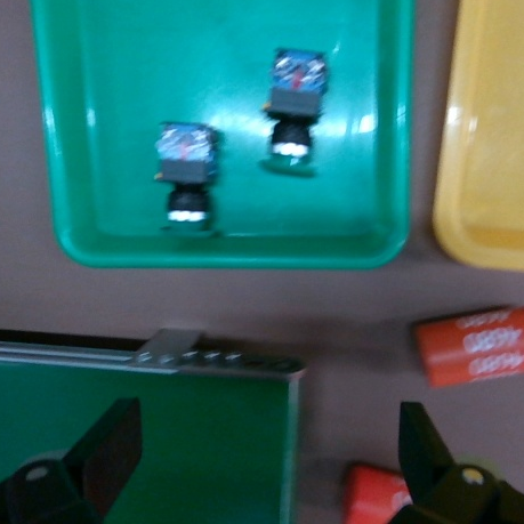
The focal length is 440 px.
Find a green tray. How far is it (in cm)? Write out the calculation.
Location: (138, 53)
Opposite edges: (43, 122), (409, 122)
Span in pixels = 409 - 43 = 366 px
Actual span ≈ 25.0 cm
Depth = focal length * actual span / span in pixels = 440 * 25.0 / 366 = 30.1 cm
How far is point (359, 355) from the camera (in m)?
0.345
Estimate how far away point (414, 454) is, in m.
0.128
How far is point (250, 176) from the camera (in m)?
0.327
